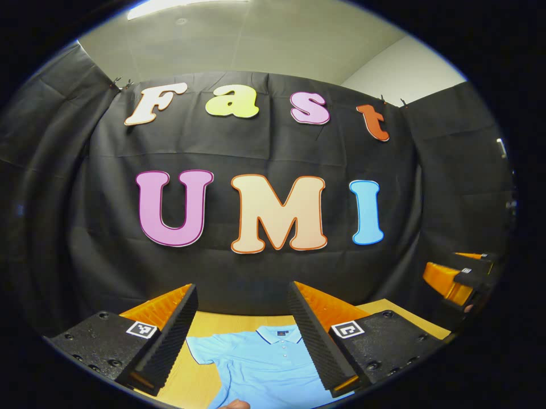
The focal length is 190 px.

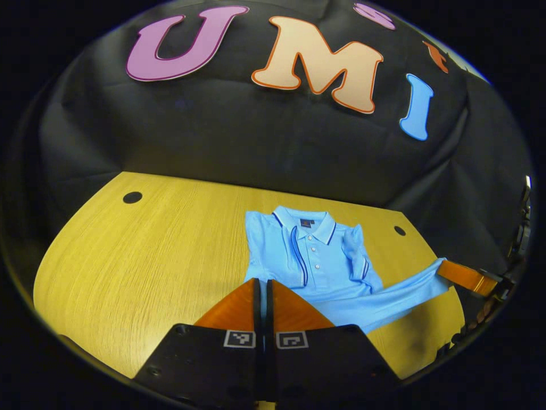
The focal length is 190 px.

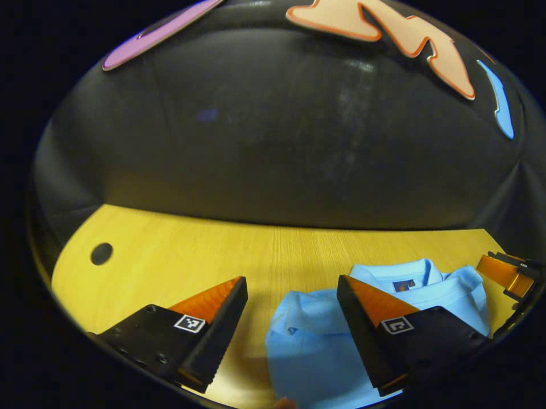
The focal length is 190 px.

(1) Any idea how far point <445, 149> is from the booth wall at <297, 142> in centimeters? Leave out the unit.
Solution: 22.5
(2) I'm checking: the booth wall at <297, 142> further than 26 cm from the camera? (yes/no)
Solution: no
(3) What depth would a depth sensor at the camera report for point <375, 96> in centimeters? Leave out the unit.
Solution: 14.0
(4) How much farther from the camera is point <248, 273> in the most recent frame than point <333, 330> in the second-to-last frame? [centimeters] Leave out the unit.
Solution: 12.3
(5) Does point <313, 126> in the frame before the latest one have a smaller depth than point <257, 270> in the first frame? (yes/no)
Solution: yes
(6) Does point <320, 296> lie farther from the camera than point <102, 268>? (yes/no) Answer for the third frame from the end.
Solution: no
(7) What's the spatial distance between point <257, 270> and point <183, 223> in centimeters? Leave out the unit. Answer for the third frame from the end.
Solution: 31.3
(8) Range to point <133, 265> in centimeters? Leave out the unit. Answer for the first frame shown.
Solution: 49.8
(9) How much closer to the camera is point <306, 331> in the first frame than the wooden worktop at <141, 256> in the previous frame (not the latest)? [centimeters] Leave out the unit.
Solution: 15.0
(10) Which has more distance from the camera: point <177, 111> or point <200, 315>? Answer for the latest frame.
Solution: point <177, 111>
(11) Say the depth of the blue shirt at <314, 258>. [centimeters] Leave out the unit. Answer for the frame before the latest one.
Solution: 32.1
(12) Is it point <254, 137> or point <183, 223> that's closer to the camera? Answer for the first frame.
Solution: point <183, 223>
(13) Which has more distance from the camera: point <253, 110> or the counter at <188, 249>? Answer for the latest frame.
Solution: counter at <188, 249>
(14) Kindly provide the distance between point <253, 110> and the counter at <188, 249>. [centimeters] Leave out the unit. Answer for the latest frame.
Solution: 19.6
